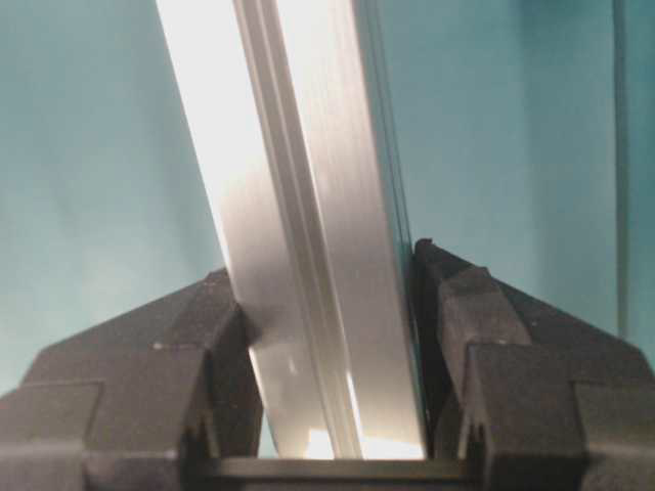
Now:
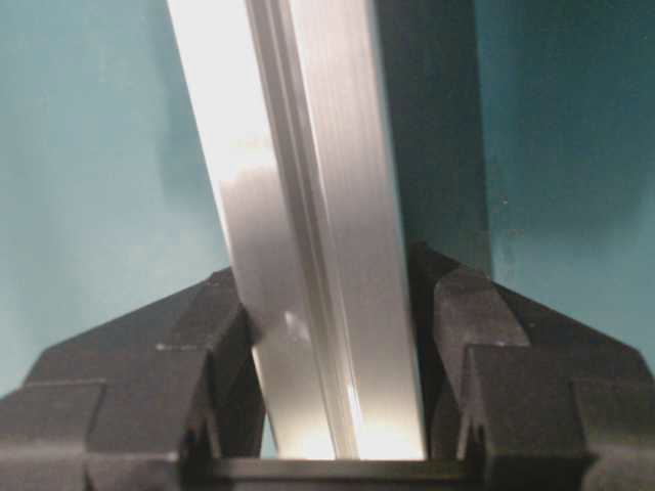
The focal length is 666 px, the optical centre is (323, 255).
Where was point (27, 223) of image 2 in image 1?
[158, 111]
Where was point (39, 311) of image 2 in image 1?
[161, 155]
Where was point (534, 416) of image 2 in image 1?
on the gripper
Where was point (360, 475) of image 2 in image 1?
on the gripper
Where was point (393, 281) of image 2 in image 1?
moved
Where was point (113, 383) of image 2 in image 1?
on the gripper
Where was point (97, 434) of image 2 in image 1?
on the gripper
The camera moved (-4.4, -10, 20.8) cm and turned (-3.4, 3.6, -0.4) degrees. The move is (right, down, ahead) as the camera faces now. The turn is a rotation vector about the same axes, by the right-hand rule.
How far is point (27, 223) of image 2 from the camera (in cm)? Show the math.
In image 1: (158, 111)
Lens distortion: small
With the camera's turn undone = (158, 111) rotated by (3.4, -3.6, 0.4) degrees = (111, 65)
Parallax in y = 65 - 223 = -158 px
Pixels from centre = 65 - 255 = -190 px
Depth = (focal length × move down - pixels from centre × move ahead) / parallax = (666 × (-10) - (-190) × 20.8) / (-158) = (-6660 - (-3952)) / (-158) = -2708 / (-158) = 17.1 cm
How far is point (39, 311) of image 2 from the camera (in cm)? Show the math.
In image 1: (161, 155)
Lens distortion: small
With the camera's turn undone = (161, 155) rotated by (3.4, -3.6, 0.4) degrees = (115, 111)
Parallax in y = 111 - 311 = -200 px
Pixels from centre = 111 - 255 = -144 px
Depth = (focal length × move down - pixels from centre × move ahead) / parallax = (666 × (-10) - (-144) × 20.8) / (-200) = (-6660 - (-2995.2)) / (-200) = -3664.8 / (-200) = 18.3 cm
